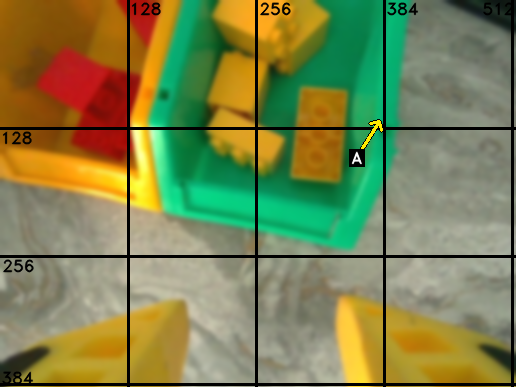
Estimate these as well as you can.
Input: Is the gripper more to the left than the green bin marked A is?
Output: Yes.
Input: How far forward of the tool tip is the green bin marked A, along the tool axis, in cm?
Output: 8.2
